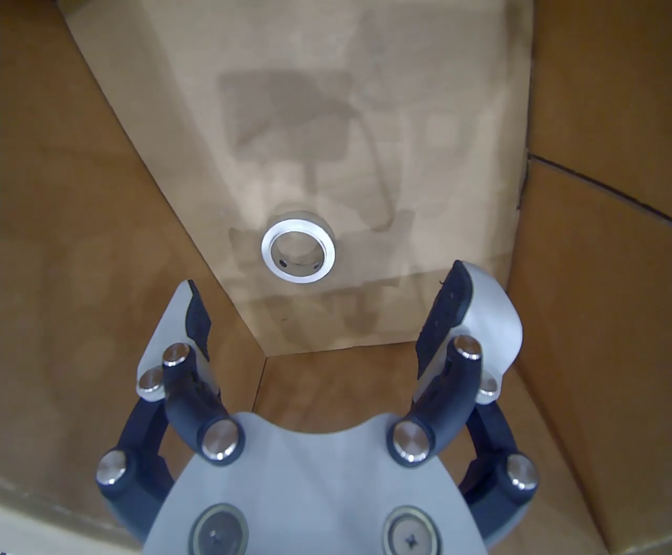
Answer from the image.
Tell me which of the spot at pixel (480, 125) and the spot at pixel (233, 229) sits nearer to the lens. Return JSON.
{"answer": "spot at pixel (480, 125)"}
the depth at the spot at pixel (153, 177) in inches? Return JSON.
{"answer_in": 6.2}
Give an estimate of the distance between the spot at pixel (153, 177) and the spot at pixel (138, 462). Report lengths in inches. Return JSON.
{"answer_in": 6.1}
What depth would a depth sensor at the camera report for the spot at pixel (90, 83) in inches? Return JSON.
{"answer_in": 4.8}
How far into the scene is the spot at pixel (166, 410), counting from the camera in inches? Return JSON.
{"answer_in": 2.6}
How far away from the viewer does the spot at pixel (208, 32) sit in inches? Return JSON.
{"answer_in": 4.4}
